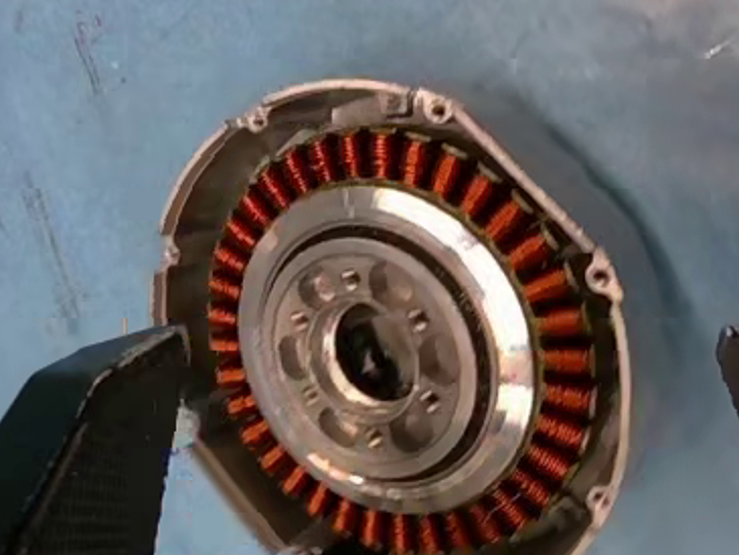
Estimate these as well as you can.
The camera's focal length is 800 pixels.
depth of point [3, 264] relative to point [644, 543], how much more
8.5cm.
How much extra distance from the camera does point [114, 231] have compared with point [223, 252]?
5.2cm.
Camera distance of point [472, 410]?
13.0cm.
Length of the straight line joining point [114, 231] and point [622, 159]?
13.0cm.
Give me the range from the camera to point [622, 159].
13.7cm.
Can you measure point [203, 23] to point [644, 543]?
14.2cm.
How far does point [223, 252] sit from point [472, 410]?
5.8cm.
